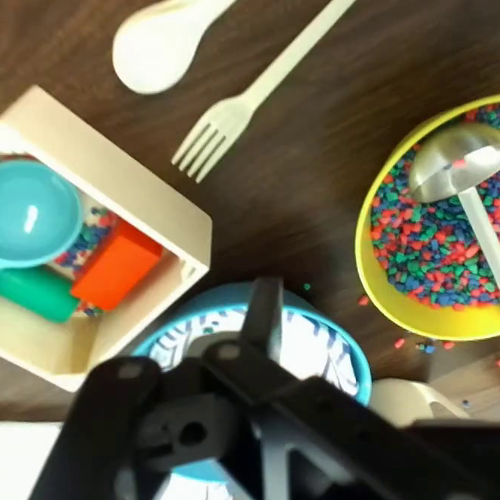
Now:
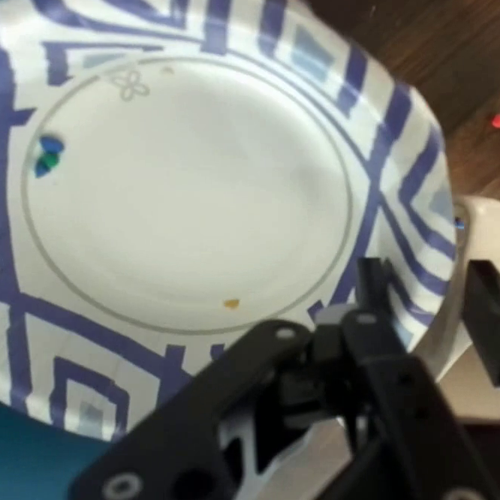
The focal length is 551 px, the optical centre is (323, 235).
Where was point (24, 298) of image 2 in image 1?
hidden
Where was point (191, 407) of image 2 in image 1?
on the gripper
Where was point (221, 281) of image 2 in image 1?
hidden
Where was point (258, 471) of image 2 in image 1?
on the gripper
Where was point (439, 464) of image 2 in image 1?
on the gripper
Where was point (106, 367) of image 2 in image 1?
hidden
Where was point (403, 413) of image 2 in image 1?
on the gripper
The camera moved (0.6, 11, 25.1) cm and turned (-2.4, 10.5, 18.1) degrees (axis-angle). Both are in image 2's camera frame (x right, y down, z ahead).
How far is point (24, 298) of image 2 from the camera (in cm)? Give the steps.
Same point in image 1: hidden, so can't triangulate
Depth by eye ≈ 17.0 cm
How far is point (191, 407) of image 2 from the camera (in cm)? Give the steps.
Same point in image 1: it moves with the camera, so can't triangulate
Depth by eye ≈ 9.6 cm
